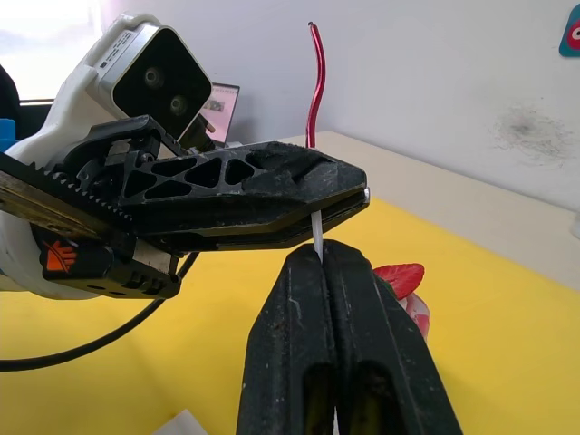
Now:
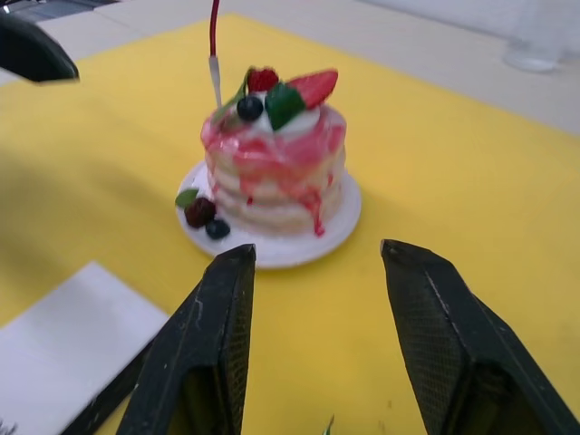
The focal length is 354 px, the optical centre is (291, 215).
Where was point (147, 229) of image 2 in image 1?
[232, 380]
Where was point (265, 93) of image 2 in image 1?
hidden
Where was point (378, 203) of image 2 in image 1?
[453, 385]
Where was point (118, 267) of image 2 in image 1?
[204, 418]
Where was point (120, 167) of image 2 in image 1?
[213, 309]
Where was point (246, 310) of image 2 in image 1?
on the gripper
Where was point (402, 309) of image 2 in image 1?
on the gripper
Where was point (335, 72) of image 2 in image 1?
[421, 266]
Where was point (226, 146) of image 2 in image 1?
hidden
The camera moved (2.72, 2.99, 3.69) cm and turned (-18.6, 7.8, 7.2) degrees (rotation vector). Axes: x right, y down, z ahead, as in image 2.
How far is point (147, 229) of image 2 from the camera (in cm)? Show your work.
Same point in image 1: (232, 380)
Lens distortion: small
Corrected for the turn = (232, 380) rotated by (18.6, -7.8, -7.2) degrees = (202, 266)
Disparity in x = 202 - 147 = 55 px
Pixels from centre = 202 - 291 = -89 px
Depth = (focal length * move right - pixels from centre * move ahead) / disparity = (354 * 2.72 - (-89) * 3.69) / 55 = (962.88 - (-328.41)) / 55 = 1291.29 / 55 = 23.5 cm
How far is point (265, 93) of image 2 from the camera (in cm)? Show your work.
Same point in image 1: hidden, so can't triangulate
Depth by eye: about 19.5 cm
